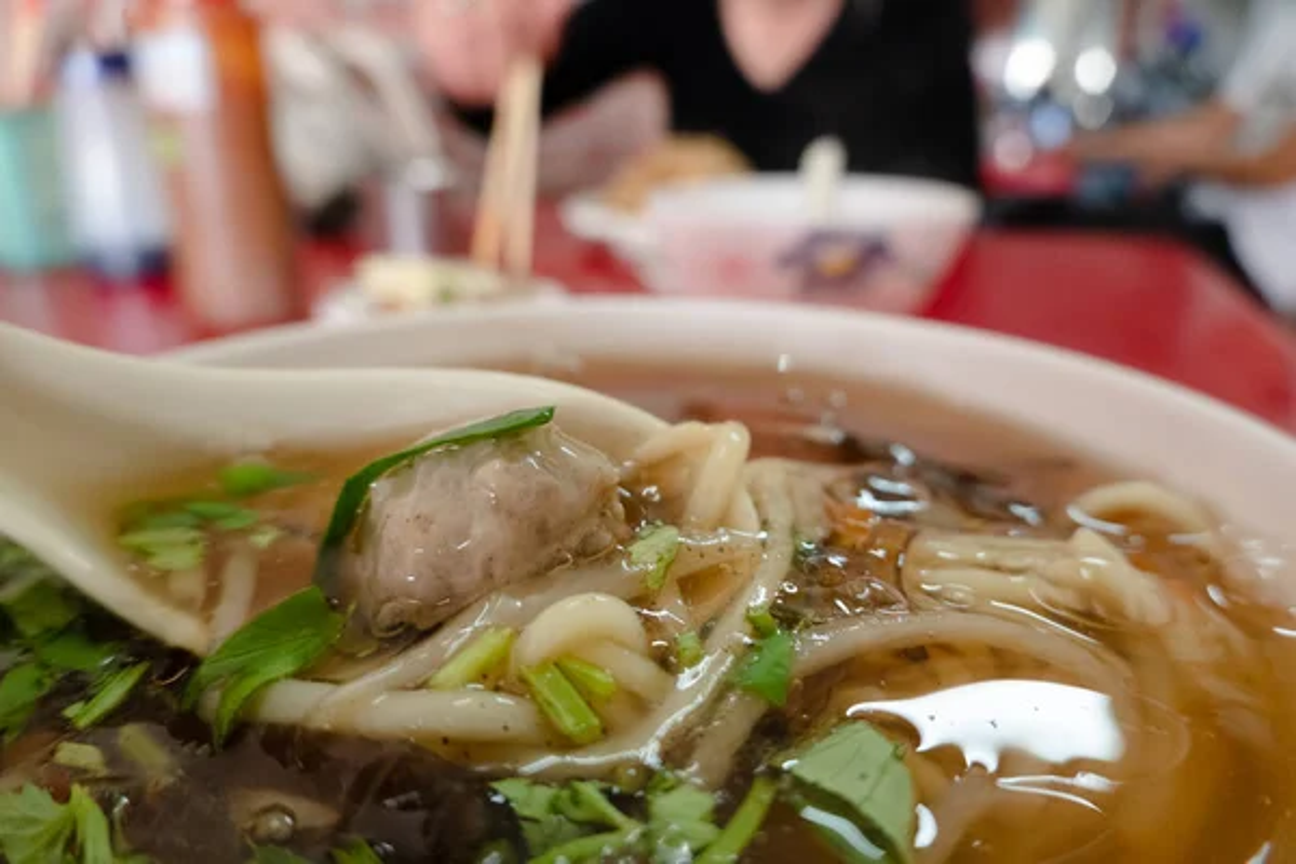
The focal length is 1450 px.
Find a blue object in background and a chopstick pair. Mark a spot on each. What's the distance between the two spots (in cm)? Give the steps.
Blue object in background: pixel (111, 169), depth ~ 84.9 cm
Chopstick pair: pixel (510, 176), depth ~ 77.6 cm
Gap across the image ~ 24.2 cm
Depth gap = 84.9 - 77.6 = 7.3 cm
Total distance = sqrt(gap across the image**2 + depth gap**2) = sqrt(24.2**2 + 7.3**2) = 25.3 cm
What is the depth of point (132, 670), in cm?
42.5
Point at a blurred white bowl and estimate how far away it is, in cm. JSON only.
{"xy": [806, 249], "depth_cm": 64.8}
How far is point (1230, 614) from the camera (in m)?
0.46
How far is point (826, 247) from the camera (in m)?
0.65
